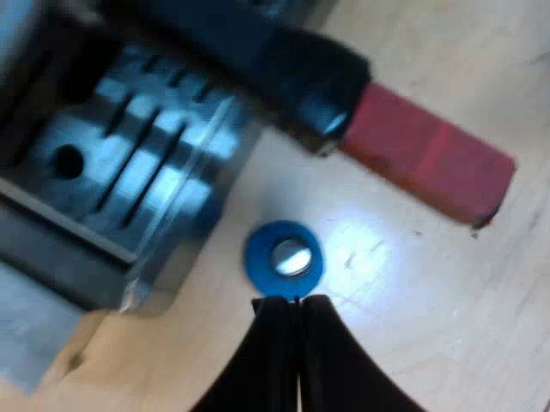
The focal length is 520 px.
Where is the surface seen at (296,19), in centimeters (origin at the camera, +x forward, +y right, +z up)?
(28.8, 0.8, 11.0)

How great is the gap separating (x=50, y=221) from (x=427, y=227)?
0.734 feet

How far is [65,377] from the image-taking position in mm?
319

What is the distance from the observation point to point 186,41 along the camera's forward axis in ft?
0.447

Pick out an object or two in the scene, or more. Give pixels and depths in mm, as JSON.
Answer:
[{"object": "slotted metal drip tray", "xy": [129, 172], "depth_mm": 274}, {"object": "blue tamper", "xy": [284, 257], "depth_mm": 321}]

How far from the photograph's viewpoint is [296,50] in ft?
0.448

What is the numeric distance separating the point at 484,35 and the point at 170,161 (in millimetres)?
227

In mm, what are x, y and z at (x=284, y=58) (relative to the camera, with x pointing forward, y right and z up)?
(136, 1, 42)

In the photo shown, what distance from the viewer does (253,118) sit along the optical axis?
0.287 metres

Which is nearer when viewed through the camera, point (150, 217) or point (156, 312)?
point (150, 217)

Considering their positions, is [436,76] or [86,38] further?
[436,76]

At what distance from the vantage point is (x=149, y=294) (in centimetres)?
27.5

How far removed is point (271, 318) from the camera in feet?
0.334

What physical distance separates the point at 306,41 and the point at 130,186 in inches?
6.43

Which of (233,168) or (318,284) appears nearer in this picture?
(233,168)

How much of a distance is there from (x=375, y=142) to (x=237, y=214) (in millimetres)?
201

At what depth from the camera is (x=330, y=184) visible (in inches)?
13.27

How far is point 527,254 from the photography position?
0.338 metres
